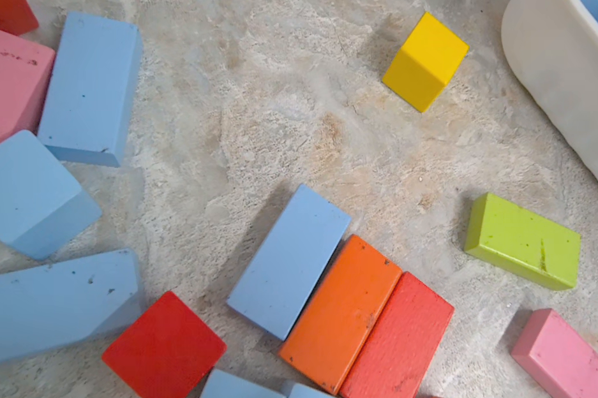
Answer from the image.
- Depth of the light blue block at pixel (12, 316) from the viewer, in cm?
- I'd say 15 centimetres.
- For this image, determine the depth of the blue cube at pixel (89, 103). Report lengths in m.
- Around 0.17 metres.
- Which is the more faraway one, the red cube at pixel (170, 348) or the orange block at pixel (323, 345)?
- Farther: the orange block
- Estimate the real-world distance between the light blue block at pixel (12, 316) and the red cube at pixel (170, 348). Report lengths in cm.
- Looks like 6 centimetres.
